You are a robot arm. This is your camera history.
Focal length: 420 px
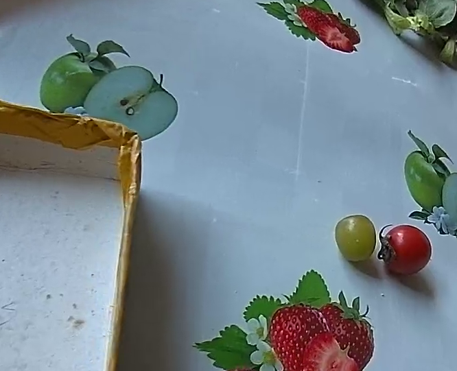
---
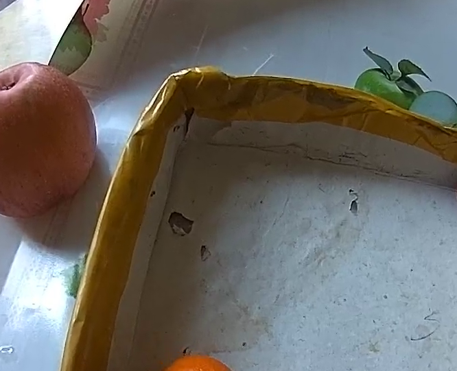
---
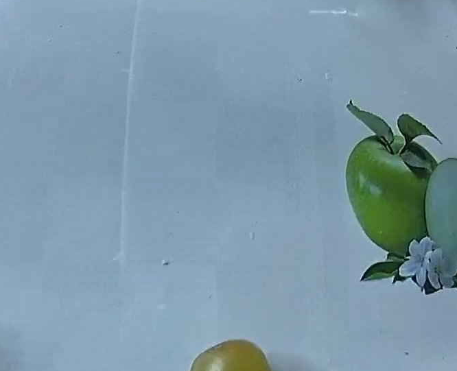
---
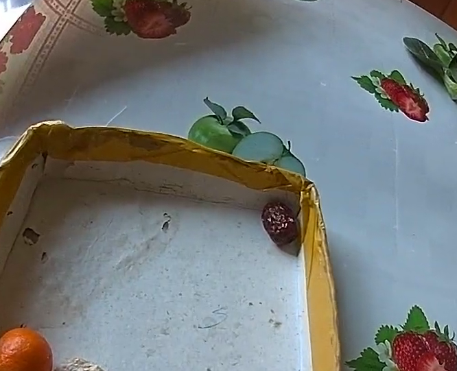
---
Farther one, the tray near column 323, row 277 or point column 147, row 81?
point column 147, row 81
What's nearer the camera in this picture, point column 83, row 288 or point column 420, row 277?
point column 83, row 288
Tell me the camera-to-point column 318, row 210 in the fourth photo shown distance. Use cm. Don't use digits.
twenty-five centimetres
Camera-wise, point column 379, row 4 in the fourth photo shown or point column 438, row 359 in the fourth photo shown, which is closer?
point column 438, row 359 in the fourth photo shown
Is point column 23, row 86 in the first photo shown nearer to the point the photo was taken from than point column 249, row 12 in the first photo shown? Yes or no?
yes
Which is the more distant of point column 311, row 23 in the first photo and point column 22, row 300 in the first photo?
point column 311, row 23 in the first photo
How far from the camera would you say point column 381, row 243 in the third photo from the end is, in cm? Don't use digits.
nineteen centimetres
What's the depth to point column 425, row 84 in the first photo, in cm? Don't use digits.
thirty-six centimetres
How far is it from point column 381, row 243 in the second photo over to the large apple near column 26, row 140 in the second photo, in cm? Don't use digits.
seventeen centimetres
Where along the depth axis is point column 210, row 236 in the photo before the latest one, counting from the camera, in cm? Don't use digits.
fourteen centimetres
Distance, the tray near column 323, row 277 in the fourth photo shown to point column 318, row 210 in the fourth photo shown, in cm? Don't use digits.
five centimetres
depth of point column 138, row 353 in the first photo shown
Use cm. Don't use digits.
seventeen centimetres
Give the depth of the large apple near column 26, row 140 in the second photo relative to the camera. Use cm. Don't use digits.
seventeen centimetres
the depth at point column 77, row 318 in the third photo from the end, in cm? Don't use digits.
twelve centimetres
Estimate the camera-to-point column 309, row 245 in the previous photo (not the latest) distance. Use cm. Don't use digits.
fifteen centimetres
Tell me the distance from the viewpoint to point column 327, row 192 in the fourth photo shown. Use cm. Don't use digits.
thirty-two centimetres
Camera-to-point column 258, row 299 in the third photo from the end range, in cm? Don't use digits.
seventeen centimetres
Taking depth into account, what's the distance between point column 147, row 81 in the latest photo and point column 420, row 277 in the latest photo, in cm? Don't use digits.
twenty-six centimetres
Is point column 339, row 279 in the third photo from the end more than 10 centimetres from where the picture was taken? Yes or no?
yes
